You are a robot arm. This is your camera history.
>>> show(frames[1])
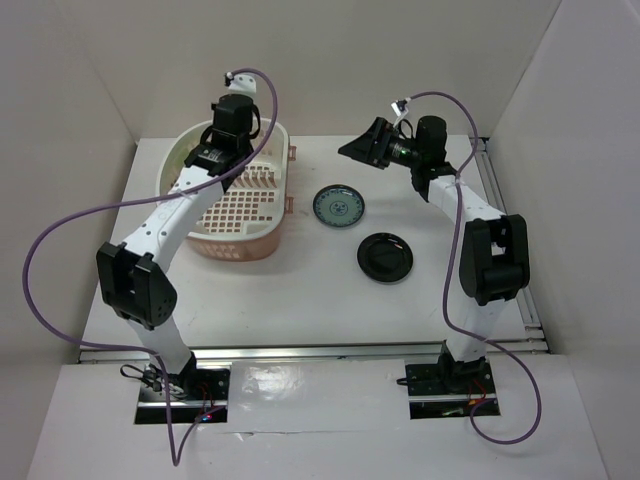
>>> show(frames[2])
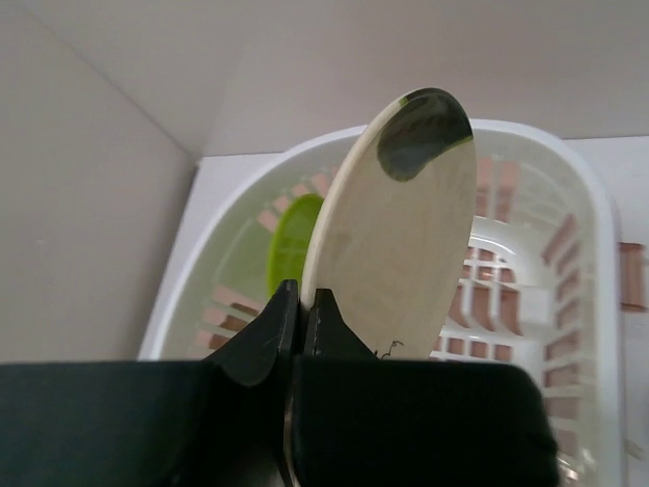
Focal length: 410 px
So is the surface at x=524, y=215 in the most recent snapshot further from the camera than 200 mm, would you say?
yep

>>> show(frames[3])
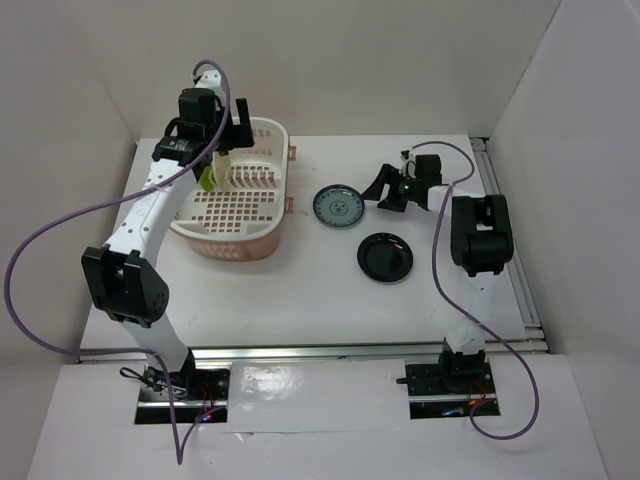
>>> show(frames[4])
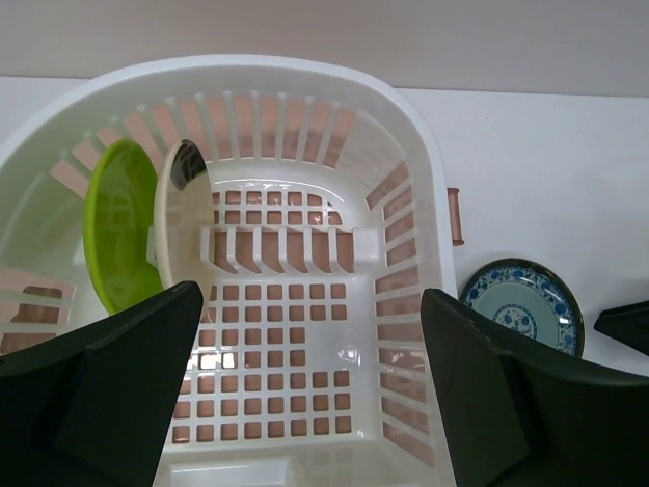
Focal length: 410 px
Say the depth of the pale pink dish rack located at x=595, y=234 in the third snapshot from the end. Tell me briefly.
Close to 261 mm.

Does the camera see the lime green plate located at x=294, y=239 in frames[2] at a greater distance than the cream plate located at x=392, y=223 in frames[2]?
yep

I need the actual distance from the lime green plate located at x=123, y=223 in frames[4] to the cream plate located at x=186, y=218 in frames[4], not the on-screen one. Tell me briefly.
Best guess: 50 mm.

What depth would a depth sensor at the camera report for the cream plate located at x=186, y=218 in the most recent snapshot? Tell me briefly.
About 347 mm.

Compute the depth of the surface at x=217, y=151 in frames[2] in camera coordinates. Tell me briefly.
630 mm from the camera.

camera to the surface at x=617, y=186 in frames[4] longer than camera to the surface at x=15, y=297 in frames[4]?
yep

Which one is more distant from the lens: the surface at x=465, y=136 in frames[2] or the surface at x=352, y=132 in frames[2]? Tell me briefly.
Looks like the surface at x=352, y=132 in frames[2].

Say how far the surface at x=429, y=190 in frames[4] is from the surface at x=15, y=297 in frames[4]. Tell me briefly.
It's about 312 mm.

